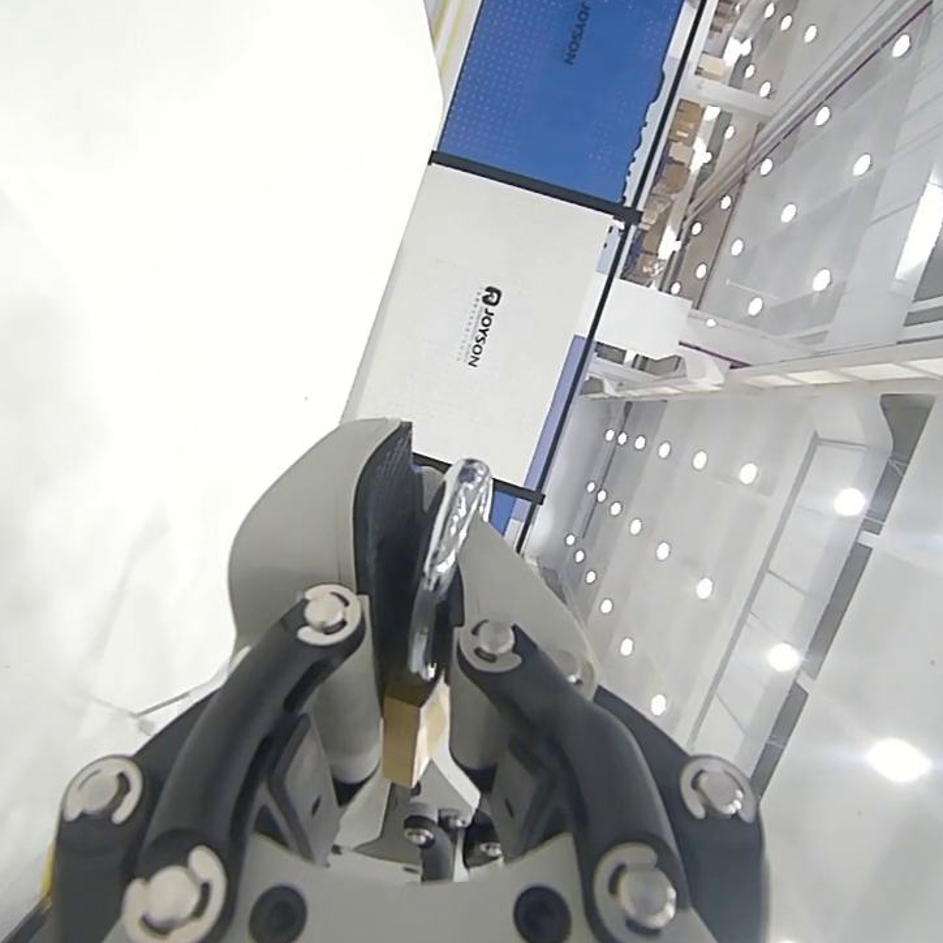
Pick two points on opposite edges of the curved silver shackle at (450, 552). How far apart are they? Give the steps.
Physical span ≈ 4.5 cm
Edge pixels: (416, 682), (476, 460)
Span in pixels = √((476 − 416)² + (682 − 460)²) = 230 px
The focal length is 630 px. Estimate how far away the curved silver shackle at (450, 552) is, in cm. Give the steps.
Distance = focal length × physical span ÷ span in pixels = 630 × 4.5 ÷ 230 = 12.3 cm
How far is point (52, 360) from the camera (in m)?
0.211
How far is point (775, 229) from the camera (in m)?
5.946
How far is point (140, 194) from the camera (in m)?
0.222
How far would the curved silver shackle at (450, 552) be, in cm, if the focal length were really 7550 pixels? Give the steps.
Distance = focal length × physical span ÷ span in pixels = 7550 × 4.5 ÷ 230 = 147.7 cm
